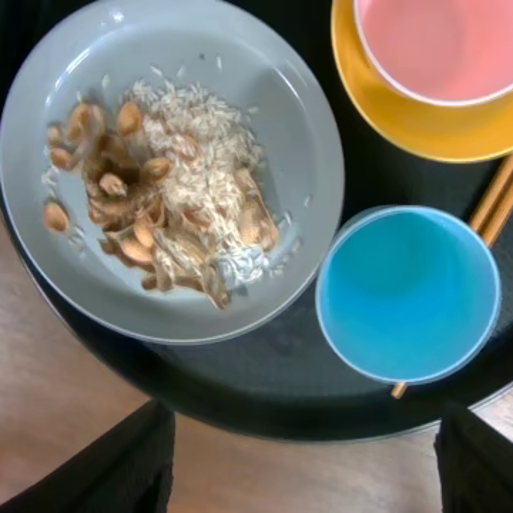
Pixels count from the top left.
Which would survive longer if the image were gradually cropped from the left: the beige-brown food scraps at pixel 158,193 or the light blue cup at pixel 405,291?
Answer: the light blue cup
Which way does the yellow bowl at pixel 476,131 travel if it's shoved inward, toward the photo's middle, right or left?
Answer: left
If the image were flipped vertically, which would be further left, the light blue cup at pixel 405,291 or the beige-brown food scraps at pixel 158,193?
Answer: the beige-brown food scraps
